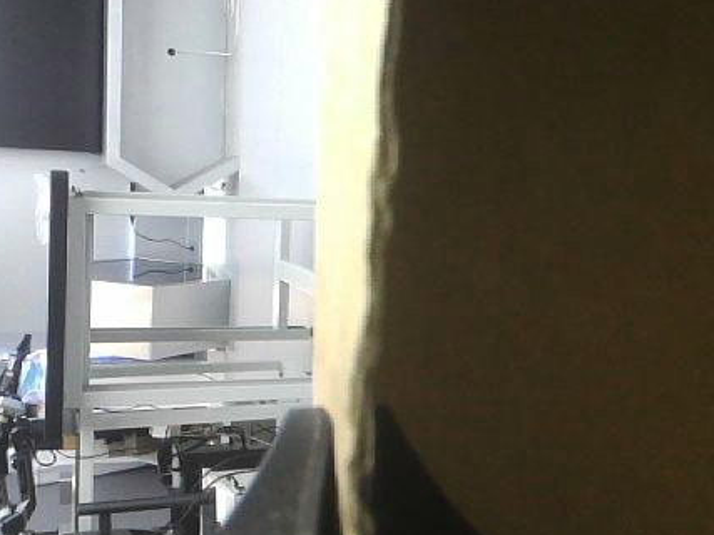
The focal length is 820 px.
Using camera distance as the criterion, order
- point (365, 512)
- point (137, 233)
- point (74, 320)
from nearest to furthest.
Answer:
point (365, 512)
point (74, 320)
point (137, 233)

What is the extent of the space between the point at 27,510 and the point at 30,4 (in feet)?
8.952

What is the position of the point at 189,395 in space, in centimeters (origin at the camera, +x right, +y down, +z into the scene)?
(-49.9, 38.2, 246.3)

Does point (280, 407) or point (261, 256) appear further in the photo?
point (261, 256)

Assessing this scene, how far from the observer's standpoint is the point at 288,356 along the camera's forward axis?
128.60 inches

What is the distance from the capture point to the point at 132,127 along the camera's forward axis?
4332 mm

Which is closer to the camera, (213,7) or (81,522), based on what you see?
(81,522)

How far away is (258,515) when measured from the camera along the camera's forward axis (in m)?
0.087

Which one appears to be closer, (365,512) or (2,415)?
(365,512)

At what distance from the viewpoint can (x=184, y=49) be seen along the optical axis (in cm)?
437.5

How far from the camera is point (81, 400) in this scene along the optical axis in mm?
2270

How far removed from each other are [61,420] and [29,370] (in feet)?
0.811

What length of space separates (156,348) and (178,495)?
120.4 centimetres

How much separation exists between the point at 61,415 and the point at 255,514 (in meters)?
2.277

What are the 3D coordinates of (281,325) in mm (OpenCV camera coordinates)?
(-303, 232, 3318)

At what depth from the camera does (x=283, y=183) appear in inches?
136.73

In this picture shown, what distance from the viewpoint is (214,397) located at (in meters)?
2.488

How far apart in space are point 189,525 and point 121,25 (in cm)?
283.1

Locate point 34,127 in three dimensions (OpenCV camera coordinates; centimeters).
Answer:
(-163.6, -71.0, 415.2)

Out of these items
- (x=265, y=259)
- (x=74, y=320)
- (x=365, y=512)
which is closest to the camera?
(x=365, y=512)

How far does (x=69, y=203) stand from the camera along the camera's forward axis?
2137 millimetres

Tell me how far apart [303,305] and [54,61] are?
201.5 cm

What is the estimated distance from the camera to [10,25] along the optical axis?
4.074 meters
